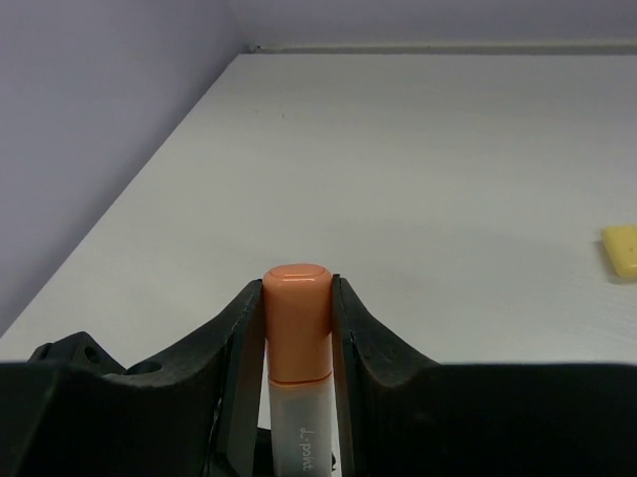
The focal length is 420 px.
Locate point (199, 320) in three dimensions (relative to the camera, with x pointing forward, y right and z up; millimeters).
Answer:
(412, -118, -82)

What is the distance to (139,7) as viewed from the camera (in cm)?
56.4

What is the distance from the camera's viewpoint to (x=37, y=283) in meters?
0.542

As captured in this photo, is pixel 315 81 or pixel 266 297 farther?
pixel 315 81

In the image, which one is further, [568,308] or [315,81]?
[315,81]

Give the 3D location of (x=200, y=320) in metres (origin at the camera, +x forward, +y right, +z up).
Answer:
(0.411, -0.117, -0.081)

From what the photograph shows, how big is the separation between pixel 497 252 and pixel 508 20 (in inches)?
13.24

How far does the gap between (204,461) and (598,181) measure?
390mm

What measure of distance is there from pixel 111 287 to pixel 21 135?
21.3 centimetres

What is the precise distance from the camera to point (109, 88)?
1.833 feet

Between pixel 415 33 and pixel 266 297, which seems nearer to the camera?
pixel 266 297

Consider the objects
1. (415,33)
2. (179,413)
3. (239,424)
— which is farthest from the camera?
(415,33)

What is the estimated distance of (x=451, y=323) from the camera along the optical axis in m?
0.324

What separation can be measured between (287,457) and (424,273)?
23.3 cm

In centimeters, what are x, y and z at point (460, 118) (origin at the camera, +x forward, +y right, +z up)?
(44.7, 15.3, 12.9)

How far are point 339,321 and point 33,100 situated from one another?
551 millimetres

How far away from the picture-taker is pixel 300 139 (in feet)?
1.705

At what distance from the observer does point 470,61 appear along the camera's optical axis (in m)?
0.496

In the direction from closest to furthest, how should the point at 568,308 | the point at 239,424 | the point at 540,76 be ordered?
the point at 239,424 < the point at 568,308 < the point at 540,76

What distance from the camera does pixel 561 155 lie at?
1.235ft

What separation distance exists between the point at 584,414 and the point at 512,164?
40.2 centimetres

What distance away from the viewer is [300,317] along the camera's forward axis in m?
0.137

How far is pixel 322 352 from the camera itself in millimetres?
142
